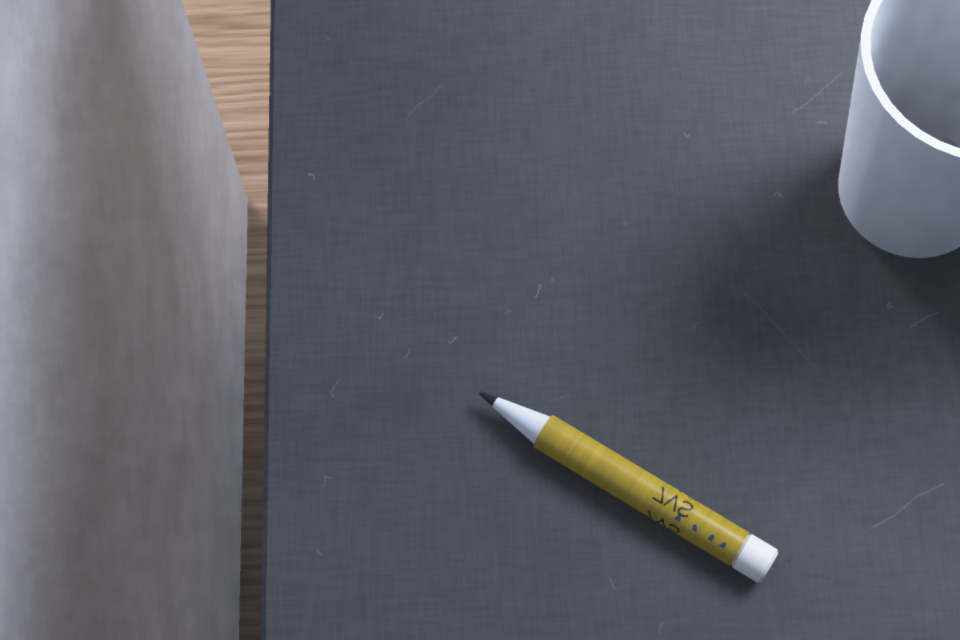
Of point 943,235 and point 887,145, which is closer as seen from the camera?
point 887,145

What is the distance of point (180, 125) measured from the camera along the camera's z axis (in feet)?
4.007

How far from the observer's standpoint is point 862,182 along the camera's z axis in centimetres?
57.6

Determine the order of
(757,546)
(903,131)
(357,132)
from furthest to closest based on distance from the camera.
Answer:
(357,132)
(757,546)
(903,131)

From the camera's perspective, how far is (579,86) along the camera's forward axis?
0.638 m

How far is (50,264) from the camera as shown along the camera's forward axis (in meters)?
0.832

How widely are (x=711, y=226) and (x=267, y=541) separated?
0.205 meters

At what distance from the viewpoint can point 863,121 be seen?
21.42 inches

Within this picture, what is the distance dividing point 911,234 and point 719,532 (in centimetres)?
13.2

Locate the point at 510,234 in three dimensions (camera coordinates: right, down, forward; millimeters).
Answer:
(12, -33, 614)

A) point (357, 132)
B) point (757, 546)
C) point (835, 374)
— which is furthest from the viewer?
point (357, 132)

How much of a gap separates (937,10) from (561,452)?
205mm

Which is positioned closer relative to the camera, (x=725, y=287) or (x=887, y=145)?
(x=887, y=145)

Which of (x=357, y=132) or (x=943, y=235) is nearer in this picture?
(x=943, y=235)

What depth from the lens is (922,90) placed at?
0.604 meters

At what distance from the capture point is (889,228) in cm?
58.8

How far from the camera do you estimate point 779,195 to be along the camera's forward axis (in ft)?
2.029

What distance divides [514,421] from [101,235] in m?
0.450

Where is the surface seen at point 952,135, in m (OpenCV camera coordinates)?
(0.183, -0.072, 0.620)

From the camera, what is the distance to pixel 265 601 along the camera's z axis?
0.562 m

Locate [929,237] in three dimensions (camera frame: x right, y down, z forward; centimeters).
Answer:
(16.4, -3.0, 58.4)

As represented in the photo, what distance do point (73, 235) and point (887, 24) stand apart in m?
0.494

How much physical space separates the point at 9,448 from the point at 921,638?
1.389 feet
